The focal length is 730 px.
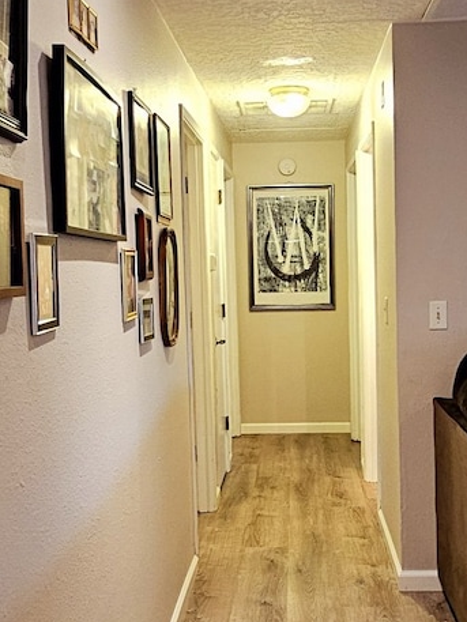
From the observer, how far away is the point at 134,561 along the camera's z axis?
2161 mm

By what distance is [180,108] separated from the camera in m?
3.13

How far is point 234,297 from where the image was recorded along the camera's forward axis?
5554 millimetres

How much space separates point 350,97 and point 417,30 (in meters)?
1.32

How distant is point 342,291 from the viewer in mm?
5750

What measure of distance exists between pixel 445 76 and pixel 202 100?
1.43 meters

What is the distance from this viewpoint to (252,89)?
3.97 m

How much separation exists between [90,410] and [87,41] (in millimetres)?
890

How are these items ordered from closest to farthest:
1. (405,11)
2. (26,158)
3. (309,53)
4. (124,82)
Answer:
(26,158), (124,82), (405,11), (309,53)

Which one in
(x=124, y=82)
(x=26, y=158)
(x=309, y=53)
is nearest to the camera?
(x=26, y=158)

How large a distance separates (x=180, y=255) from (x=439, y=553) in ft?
5.44

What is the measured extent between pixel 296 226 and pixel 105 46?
3.88 metres

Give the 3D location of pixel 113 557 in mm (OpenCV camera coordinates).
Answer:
(-310, 640, 1938)

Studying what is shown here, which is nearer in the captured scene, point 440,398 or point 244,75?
point 440,398

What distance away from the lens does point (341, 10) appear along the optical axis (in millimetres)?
2725

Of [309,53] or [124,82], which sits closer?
[124,82]

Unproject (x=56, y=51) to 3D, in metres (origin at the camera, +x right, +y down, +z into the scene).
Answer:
(-0.36, -0.53, 1.49)

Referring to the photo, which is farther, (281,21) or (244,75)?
(244,75)

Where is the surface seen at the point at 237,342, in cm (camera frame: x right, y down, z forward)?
(4, 24, 577)

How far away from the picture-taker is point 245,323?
19.0 ft

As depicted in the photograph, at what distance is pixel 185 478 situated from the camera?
3.13m

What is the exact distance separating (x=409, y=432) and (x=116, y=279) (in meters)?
1.60

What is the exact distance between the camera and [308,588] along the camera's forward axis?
10.3 ft
